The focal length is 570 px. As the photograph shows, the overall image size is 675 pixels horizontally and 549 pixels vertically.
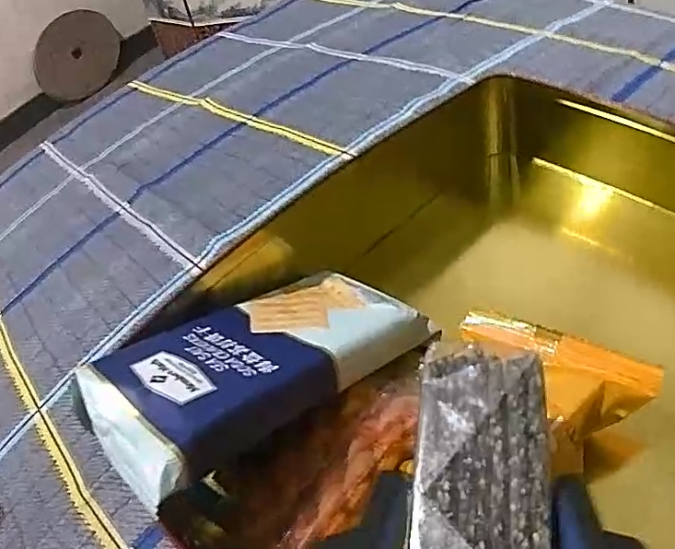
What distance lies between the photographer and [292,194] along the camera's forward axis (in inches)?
12.17

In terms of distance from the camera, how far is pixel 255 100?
41.5 centimetres

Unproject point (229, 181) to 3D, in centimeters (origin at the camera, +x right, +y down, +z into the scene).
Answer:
(-6.6, -5.6, 33.6)

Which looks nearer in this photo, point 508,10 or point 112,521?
point 112,521

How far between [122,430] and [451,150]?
191 millimetres

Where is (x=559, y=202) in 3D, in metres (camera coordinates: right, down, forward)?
(0.104, -0.036, 0.254)

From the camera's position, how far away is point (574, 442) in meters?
0.14

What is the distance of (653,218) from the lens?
23.0 centimetres

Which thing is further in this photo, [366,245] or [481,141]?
[481,141]

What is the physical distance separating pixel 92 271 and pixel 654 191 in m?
0.30

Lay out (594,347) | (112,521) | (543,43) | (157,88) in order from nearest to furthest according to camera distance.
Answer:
(594,347) → (112,521) → (543,43) → (157,88)

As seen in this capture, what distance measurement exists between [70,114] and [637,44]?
2778 mm

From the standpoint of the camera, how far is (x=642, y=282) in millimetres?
208

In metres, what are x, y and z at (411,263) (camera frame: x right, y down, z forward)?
(0.032, -0.005, 0.247)

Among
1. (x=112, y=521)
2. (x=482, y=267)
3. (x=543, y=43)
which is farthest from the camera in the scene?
(x=543, y=43)

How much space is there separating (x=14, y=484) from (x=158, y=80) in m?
0.41

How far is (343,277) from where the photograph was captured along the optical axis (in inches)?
8.78

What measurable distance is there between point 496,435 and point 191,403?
0.274ft

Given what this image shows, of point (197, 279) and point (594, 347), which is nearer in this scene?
point (594, 347)

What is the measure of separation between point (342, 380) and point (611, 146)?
0.539 feet

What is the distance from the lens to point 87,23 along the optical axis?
2.49 metres

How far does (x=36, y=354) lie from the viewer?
0.27 meters

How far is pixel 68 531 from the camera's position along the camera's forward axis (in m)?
0.19
